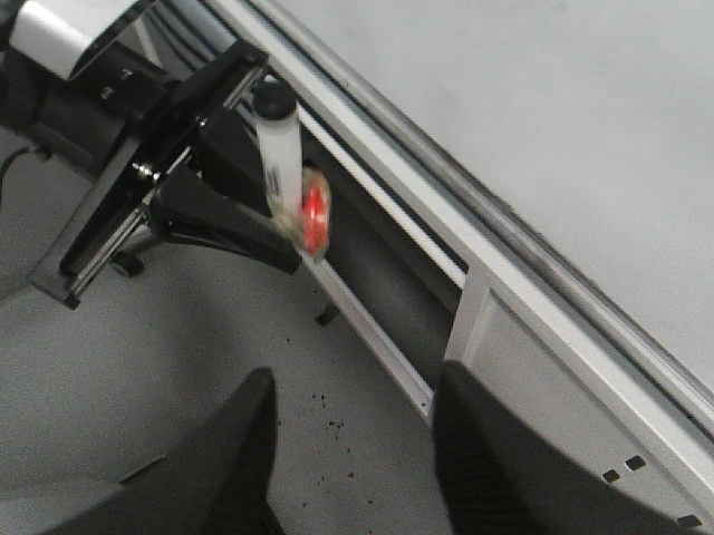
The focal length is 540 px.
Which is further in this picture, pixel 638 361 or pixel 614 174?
pixel 638 361

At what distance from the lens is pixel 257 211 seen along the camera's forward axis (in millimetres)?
262

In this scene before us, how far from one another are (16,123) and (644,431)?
0.332 metres

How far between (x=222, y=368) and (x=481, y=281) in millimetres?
885

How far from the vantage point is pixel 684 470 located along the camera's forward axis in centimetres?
26.2

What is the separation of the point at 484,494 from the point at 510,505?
13 mm

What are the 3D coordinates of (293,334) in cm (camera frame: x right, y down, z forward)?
(-14.4, 16.9, 116.9)

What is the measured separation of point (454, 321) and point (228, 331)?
2.760 feet

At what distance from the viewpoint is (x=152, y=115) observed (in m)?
0.233

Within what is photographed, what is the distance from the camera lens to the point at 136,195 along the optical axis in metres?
0.242

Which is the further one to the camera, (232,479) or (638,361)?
(638,361)

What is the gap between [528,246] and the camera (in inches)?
11.38

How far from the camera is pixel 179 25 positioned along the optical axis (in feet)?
2.211

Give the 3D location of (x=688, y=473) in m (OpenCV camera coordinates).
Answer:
(0.154, 0.102, 0.258)

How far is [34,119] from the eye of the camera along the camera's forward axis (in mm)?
242

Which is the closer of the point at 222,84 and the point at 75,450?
the point at 222,84

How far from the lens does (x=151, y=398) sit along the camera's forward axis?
1095 millimetres
